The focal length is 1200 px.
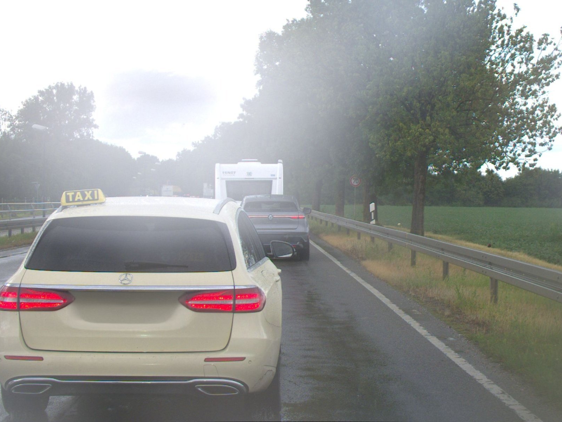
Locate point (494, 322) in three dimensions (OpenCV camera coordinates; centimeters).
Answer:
(242, 126, 1366)

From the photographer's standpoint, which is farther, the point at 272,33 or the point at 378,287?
the point at 272,33

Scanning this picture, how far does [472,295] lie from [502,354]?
5.36 meters

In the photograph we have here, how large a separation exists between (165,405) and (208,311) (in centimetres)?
59

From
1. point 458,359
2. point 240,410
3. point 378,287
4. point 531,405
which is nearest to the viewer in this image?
point 240,410

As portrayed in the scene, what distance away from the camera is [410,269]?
22625 millimetres

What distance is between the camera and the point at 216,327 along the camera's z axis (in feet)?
23.1

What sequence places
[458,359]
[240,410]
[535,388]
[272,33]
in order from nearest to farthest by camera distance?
[240,410] → [535,388] → [458,359] → [272,33]

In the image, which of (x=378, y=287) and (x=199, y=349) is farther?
(x=378, y=287)

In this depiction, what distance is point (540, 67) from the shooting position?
43.4 meters

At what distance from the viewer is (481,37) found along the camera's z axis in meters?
40.7

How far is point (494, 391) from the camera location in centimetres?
929

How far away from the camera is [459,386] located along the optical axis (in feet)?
31.0

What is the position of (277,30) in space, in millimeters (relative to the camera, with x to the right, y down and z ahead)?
(-193, -9698, 65200)

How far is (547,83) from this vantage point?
46.1 meters

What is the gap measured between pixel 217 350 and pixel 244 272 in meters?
0.49

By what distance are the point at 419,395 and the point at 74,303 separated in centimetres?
320

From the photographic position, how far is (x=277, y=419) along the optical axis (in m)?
6.96

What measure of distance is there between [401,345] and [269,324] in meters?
5.21

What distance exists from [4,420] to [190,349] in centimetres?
114

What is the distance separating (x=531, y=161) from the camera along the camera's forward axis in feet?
150

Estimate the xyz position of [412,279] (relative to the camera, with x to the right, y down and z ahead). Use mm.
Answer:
(2195, 1137, 20039)

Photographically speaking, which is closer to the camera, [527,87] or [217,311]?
[217,311]
